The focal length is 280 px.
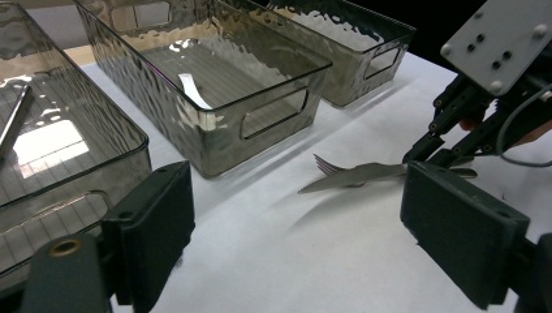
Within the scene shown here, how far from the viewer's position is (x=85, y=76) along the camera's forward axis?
0.693 ft

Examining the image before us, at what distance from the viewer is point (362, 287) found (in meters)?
0.202

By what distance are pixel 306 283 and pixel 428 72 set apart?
0.433 m

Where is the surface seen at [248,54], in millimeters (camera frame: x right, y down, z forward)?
(-37, -134, 369)

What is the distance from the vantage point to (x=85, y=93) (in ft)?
0.761

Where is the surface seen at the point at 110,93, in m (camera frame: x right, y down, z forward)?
(-0.191, -0.073, 0.324)

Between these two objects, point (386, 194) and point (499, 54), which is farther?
point (386, 194)

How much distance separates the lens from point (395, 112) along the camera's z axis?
374mm

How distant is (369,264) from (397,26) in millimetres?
347

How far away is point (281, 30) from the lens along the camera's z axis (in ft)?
1.213

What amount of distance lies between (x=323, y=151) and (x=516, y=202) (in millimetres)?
201

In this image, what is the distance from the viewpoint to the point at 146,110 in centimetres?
29.1

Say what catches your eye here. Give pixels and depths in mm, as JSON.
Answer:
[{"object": "fork tines", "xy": [322, 163], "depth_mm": 284}, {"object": "knife", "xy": [354, 176], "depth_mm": 268}]

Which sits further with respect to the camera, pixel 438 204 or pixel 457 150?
pixel 457 150

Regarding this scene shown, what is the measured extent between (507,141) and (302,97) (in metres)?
0.193

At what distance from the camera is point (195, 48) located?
425mm

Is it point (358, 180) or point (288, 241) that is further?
point (358, 180)

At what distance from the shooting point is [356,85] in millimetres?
347
